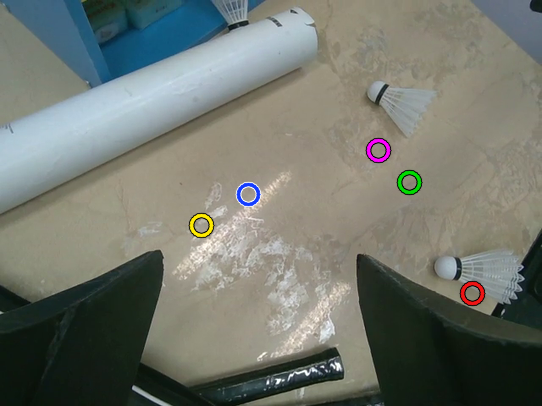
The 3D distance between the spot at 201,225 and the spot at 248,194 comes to 61 mm.
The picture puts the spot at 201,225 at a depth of 347 mm.
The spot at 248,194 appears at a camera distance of 367 mm.
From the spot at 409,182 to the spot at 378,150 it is 55 mm.
